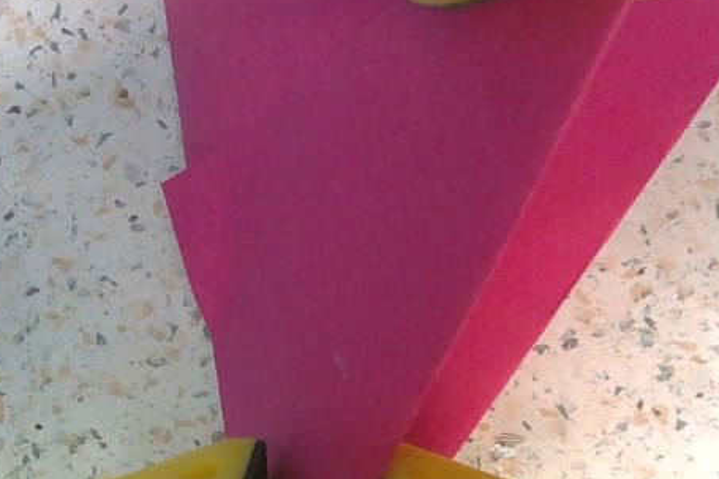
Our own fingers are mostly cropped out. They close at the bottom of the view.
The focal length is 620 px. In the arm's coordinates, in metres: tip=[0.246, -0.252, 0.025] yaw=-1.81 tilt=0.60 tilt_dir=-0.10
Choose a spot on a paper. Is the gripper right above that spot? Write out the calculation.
Paper: at (373, 133)
Spot straight below the gripper: (313, 468)
Offset right in the picture ≈ 0.010 m
Offset up in the picture ≈ 0.045 m
Picture right, in the arm's axes = (cos(yaw), sin(yaw)) = (cos(-1.81), sin(-1.81)) = (-0.237, -0.972)
Picture up, in the arm's axes = (-sin(yaw), cos(yaw)) = (0.972, -0.237)
Move = offset right × picture right + offset up × picture up = 0.010 × (-0.237, -0.972) + 0.045 × (0.972, -0.237) = (0.041, -0.020) m
Target = tip + move = (0.246, -0.252) + (0.041, -0.020) = (0.287, -0.272) m
Distance to move = √(0.041² + (-0.020)²) = 0.046 m
Lined up (within 0.02 m)? 0.046 ≥ 0.02, so no
